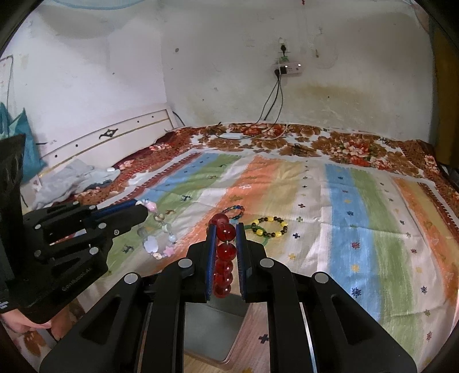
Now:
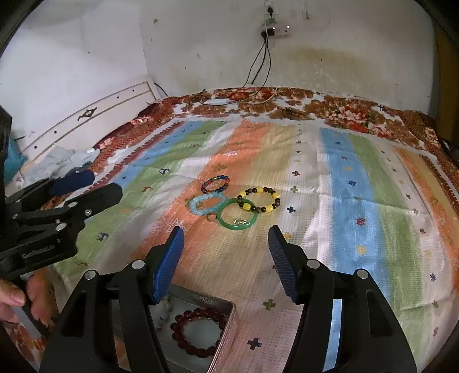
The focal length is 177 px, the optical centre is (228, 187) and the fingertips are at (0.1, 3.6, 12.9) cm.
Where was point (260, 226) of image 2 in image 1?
[270, 248]
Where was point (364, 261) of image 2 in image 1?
[357, 277]
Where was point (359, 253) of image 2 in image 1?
[353, 270]
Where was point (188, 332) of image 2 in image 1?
[206, 329]
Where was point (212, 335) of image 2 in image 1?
[228, 332]
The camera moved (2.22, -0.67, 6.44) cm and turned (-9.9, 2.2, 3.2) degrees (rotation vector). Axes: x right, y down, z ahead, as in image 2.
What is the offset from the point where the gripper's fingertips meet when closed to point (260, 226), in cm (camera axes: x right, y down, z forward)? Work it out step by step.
Match in image 1: (270, 248)
Lens distortion: too large to triangulate
Depth ≈ 29.1 cm
Right of the camera ≈ 5.4 cm
Down from the camera ≈ 6.5 cm
From the fingertips = (right, down, depth) - fingertips = (5.4, 6.5, 29.1) - (0.1, 3.6, 12.9) = (5.3, 2.9, 16.2) cm
Between the fingers? no
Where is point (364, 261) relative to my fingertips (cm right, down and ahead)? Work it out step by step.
Match in image 1: (357, 277)
Lens distortion: too large to triangulate
Depth ≈ 20.0 cm
Right of the camera ≈ 21.5 cm
Down from the camera ≈ 11.6 cm
From the fingertips = (right, down, depth) - fingertips = (21.5, 11.6, 20.0) - (0.1, 3.6, 12.9) = (21.4, 8.0, 7.1) cm
Between the fingers? no
